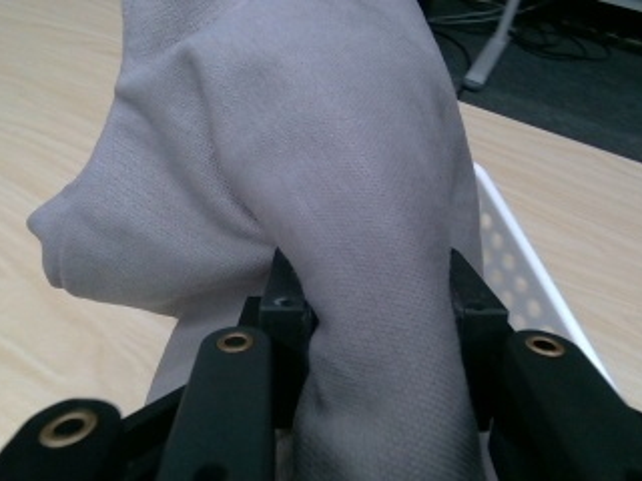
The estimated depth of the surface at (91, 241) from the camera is 110 millimeters.
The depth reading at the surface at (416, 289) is 72 millimeters.
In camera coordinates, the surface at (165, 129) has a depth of 101 millimeters.
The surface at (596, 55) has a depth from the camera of 1844 millimeters.
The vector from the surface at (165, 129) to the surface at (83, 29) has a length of 467 millimeters.
